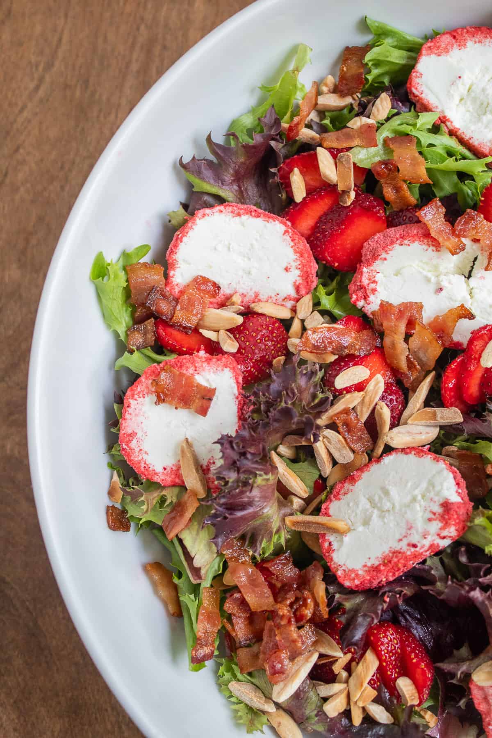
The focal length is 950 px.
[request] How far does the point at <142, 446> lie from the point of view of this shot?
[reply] 31 cm.
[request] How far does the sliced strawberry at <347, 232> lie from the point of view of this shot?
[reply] 32 cm.
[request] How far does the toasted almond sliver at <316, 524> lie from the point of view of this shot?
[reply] 31 cm.
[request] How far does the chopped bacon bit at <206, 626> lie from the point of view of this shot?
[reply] 31 cm.
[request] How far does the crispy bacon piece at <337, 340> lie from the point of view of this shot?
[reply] 31 cm.
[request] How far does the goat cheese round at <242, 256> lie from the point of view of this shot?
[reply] 32 cm.
